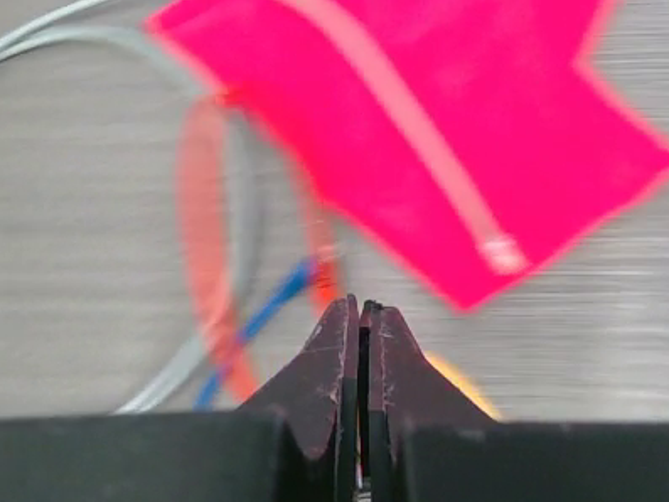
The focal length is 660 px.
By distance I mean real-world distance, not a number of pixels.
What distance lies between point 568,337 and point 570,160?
0.101 m

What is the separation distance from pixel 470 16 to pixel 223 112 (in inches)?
6.50

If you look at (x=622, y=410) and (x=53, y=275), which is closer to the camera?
(x=622, y=410)

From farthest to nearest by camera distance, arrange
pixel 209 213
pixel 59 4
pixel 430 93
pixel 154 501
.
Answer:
pixel 59 4
pixel 209 213
pixel 430 93
pixel 154 501

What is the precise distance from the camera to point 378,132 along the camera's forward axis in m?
0.382

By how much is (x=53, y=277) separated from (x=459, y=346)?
0.821ft

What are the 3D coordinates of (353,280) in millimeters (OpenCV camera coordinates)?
(11, 17, 388)

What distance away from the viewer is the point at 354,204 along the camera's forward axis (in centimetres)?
38.2

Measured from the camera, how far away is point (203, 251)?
40.6 centimetres

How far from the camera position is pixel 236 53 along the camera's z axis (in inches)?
16.17

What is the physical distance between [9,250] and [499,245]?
0.302 m

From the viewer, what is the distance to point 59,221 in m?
0.425

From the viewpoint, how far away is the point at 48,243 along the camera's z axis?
1.388 ft

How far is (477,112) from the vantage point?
0.379m

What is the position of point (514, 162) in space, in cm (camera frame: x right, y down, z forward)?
(10.4, -5.1, 37.2)

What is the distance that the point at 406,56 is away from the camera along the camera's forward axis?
15.27 inches

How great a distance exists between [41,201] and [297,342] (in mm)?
191

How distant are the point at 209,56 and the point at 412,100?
13.5cm

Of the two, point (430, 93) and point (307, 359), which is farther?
point (430, 93)

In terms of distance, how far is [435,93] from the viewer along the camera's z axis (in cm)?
38.2

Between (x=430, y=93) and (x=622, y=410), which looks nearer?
(x=622, y=410)

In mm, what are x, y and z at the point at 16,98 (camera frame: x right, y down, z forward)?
(-212, -102, 452)

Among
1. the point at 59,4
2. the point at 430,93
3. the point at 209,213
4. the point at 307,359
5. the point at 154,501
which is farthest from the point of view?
the point at 59,4
